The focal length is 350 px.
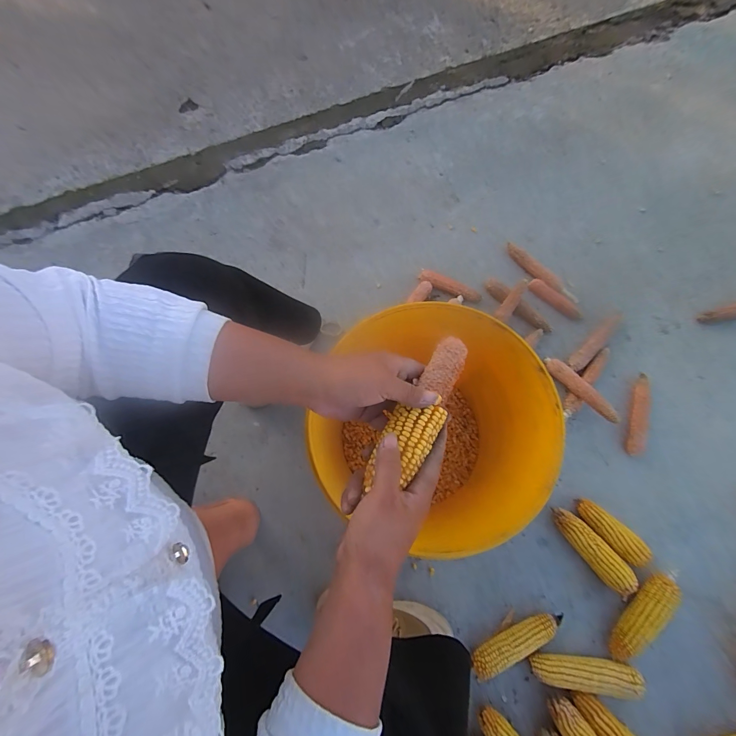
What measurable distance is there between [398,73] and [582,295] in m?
0.769

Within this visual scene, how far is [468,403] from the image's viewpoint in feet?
2.261

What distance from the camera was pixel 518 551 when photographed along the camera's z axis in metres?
0.680

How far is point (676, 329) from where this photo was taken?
784mm

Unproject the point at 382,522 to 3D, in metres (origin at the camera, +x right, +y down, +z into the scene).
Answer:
(0.011, 0.119, 0.271)

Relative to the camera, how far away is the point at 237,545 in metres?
0.637

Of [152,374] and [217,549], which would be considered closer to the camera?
[152,374]

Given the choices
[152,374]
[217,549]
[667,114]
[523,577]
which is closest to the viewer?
[152,374]

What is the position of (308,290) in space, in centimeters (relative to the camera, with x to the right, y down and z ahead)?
(-14.0, -18.1, 82.6)

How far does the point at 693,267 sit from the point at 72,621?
1170mm

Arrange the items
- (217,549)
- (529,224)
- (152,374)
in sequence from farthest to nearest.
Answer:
1. (529,224)
2. (217,549)
3. (152,374)

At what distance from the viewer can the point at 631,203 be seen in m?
0.877

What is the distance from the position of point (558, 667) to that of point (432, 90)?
1307mm

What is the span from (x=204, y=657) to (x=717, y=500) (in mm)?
916

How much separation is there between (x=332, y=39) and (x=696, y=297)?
3.768 feet

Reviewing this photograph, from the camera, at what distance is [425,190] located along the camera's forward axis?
0.881 m

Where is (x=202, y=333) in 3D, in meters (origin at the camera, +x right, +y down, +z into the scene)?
(-0.137, -0.028, 0.292)

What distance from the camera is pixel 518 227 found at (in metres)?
0.852

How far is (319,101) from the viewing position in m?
0.941

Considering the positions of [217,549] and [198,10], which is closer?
[217,549]

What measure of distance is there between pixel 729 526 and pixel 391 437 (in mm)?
806

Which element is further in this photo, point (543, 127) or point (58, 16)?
point (58, 16)

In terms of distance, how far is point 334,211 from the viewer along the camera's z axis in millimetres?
873
